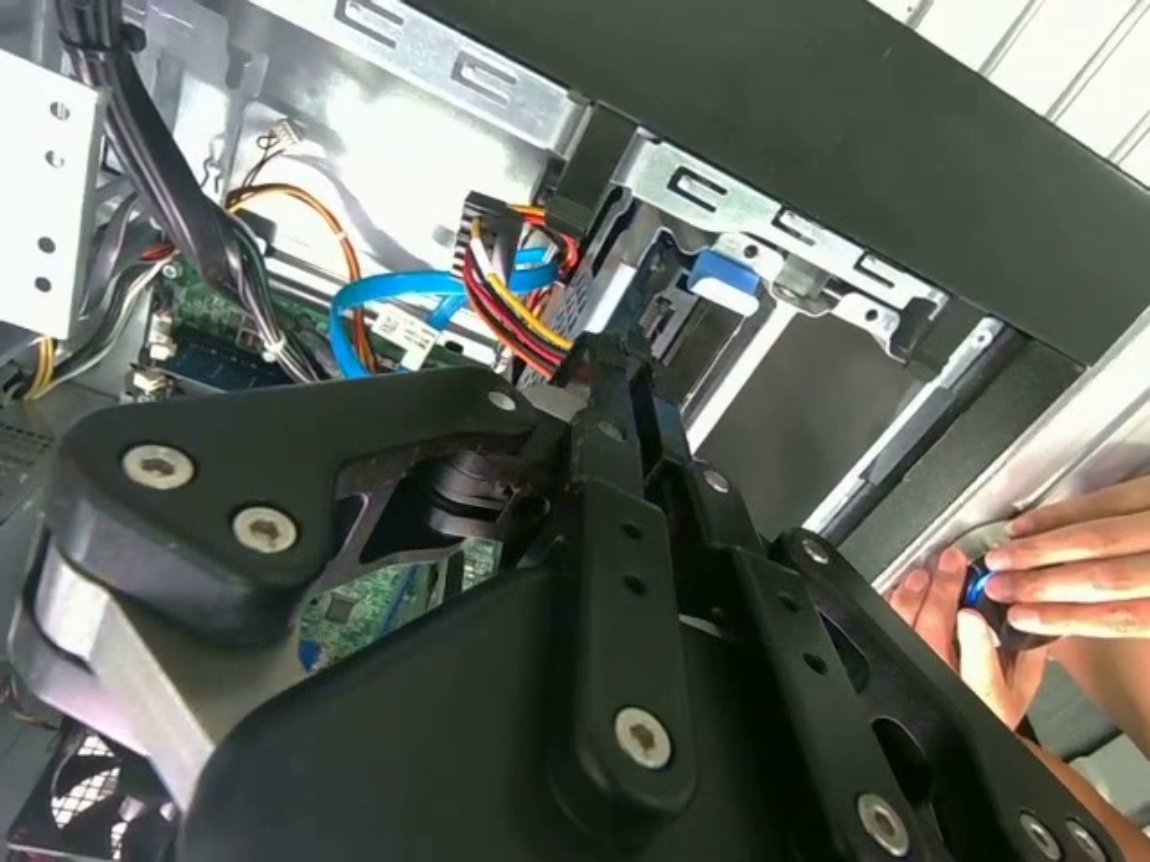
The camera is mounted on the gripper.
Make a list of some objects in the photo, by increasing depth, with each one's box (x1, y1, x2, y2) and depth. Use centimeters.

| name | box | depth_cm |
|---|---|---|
| black cable bundle | [56, 0, 320, 383] | 15.2 |
| multicolored power cable | [464, 207, 579, 379] | 16.3 |
| black computer fan | [7, 726, 176, 862] | 33.4 |
| green circuit board | [300, 539, 500, 672] | 43.3 |

